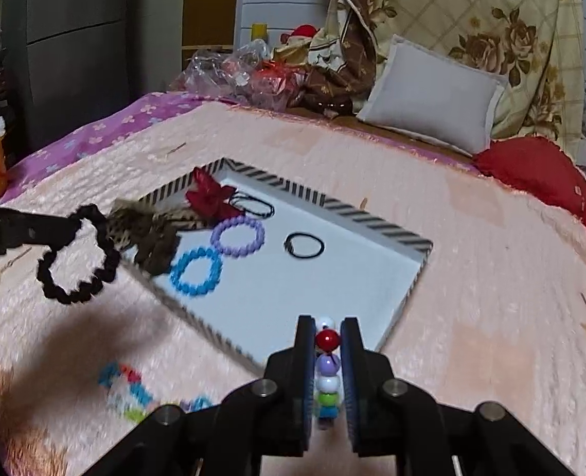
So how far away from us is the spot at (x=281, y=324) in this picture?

28.3 centimeters.

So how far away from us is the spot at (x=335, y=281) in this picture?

32.7 centimeters.

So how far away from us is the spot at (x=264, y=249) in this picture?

36.2 centimeters.

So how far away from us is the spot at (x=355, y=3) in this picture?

77.3 centimeters.

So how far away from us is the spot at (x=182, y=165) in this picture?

53.3 centimeters.

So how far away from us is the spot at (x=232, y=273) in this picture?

33.1 centimeters.

